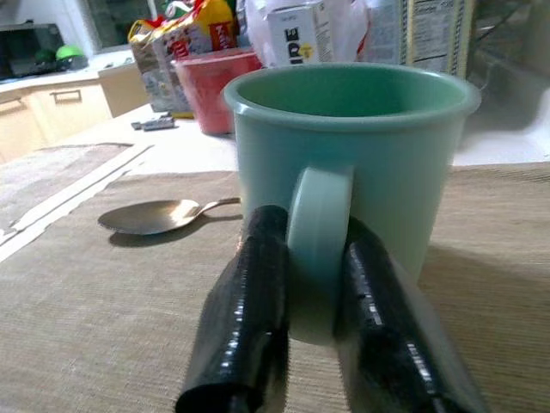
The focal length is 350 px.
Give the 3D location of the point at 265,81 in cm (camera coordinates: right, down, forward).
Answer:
(-0.4, -5.3, 15.2)

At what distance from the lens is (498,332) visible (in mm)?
122

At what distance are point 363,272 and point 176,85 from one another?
0.487 meters

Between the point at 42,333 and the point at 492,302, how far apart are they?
0.190 metres

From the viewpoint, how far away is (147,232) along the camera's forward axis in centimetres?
21.1

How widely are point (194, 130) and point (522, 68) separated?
1.178ft

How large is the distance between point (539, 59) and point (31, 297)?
412 mm

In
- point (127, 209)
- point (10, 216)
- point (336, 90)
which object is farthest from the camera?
point (10, 216)

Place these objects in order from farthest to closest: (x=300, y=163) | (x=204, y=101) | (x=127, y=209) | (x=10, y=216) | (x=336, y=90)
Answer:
(x=204, y=101) > (x=10, y=216) > (x=127, y=209) > (x=336, y=90) > (x=300, y=163)

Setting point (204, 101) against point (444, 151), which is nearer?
point (444, 151)

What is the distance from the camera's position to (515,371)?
0.358 ft

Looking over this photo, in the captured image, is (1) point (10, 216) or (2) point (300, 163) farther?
(1) point (10, 216)

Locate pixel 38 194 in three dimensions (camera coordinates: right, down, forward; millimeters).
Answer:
(-214, -7, 314)

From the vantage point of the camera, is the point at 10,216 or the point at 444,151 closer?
the point at 444,151

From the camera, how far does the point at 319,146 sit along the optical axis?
89 millimetres

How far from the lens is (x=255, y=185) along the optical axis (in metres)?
0.117

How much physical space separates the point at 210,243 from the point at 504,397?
14.7cm

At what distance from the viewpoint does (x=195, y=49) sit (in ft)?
1.477

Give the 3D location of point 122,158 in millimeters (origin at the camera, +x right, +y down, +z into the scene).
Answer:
(-165, -47, 377)

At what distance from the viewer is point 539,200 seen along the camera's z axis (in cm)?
18.7

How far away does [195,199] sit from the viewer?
25.5 centimetres

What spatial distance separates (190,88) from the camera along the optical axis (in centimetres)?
39.1

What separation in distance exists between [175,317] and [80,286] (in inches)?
2.57
